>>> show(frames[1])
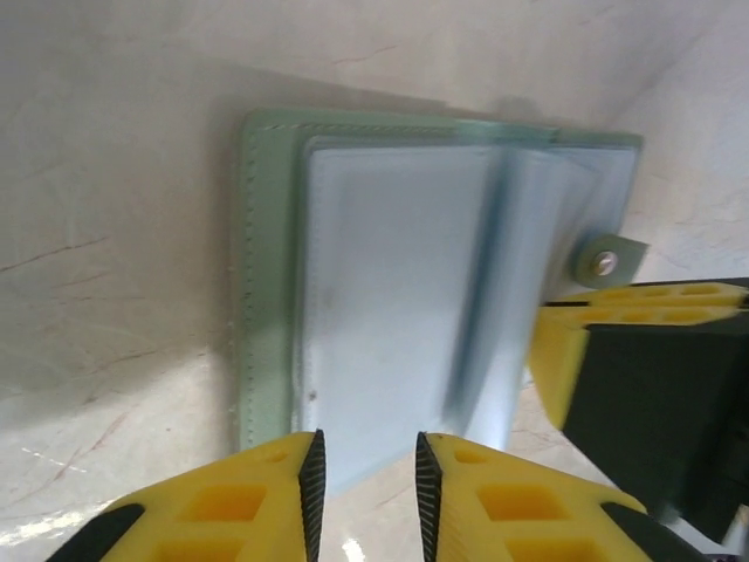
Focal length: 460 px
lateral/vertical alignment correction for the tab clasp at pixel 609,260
8.7 centimeters to the right and 0.7 centimeters up
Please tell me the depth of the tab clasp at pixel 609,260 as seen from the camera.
16.6 centimeters
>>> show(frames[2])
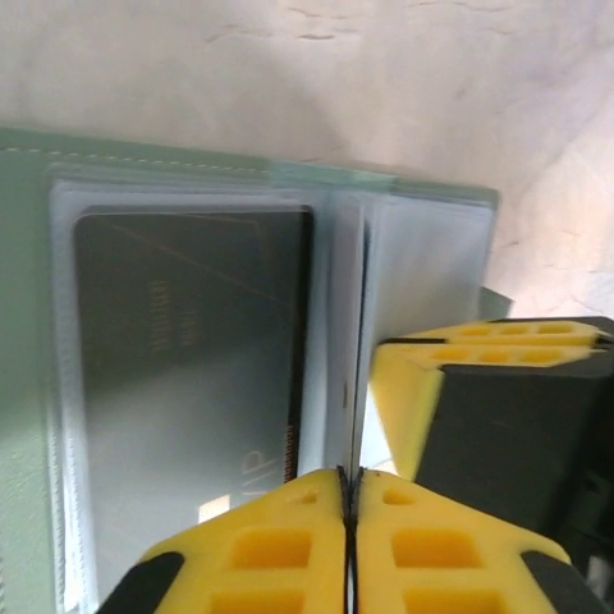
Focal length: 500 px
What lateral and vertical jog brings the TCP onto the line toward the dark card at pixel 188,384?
3.9 centimeters to the left and 0.2 centimeters up
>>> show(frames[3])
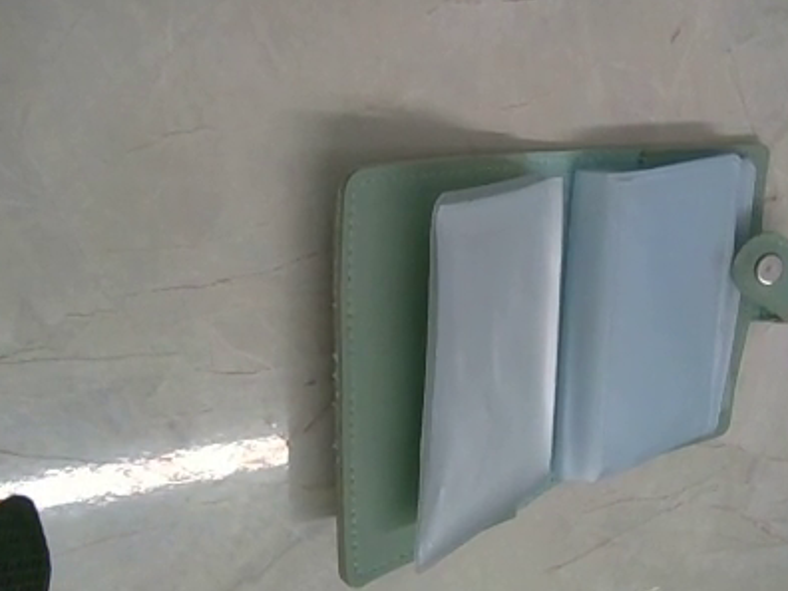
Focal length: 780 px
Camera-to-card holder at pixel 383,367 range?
19.0 centimeters
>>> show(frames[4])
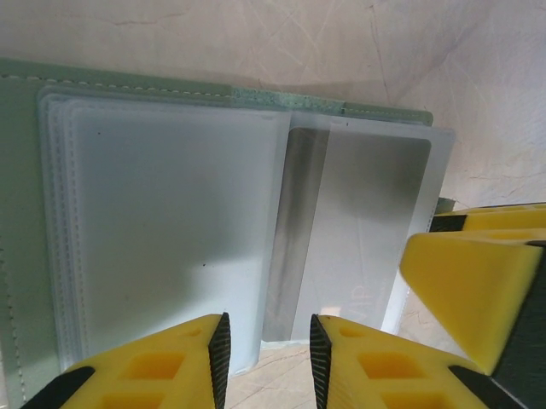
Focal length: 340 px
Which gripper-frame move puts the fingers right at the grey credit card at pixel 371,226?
3.8 centimeters to the right, 1.0 centimeters up and 4.2 centimeters forward
